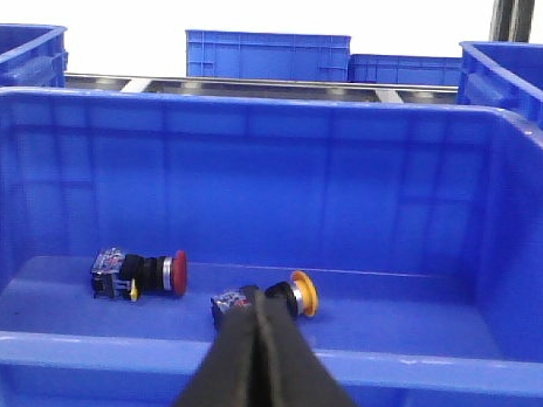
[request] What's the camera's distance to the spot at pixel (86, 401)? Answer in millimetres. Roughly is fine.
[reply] The depth at the spot at pixel (86, 401) is 205 mm.
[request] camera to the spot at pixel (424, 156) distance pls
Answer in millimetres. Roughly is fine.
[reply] Along the camera's viewing axis, the spot at pixel (424, 156) is 490 mm out.
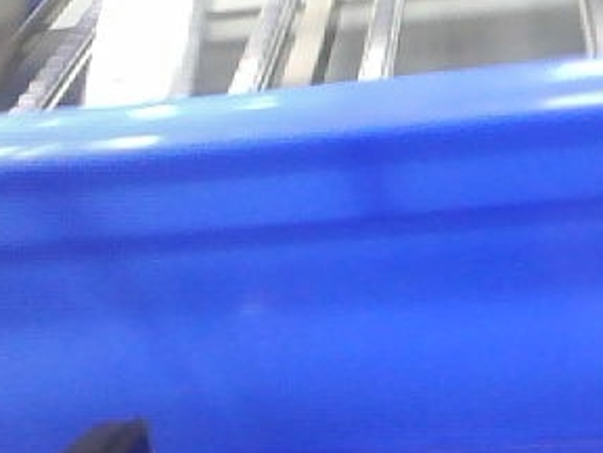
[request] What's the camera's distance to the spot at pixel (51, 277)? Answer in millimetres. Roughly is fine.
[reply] The depth at the spot at pixel (51, 277) is 261 mm.
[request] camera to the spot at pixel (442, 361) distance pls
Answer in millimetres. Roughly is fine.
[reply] Along the camera's viewing axis, the spot at pixel (442, 361) is 286 mm out.
